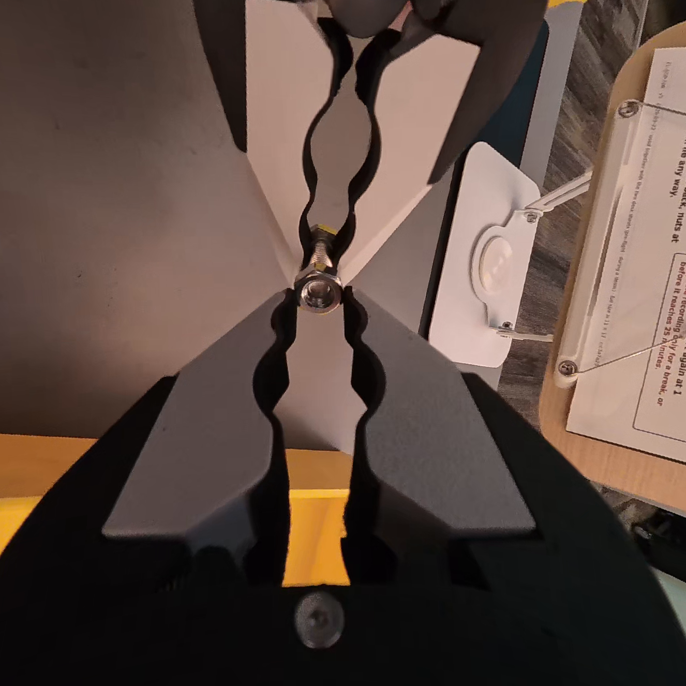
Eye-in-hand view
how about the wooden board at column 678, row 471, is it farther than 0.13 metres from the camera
yep

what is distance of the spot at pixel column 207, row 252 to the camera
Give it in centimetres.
26.1 centimetres

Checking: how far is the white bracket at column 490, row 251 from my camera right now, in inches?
17.8 inches

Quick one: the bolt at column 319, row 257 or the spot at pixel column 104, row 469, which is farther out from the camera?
the bolt at column 319, row 257

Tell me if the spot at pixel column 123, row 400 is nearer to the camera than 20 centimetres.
nope

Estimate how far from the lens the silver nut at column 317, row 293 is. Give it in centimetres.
14.9 centimetres

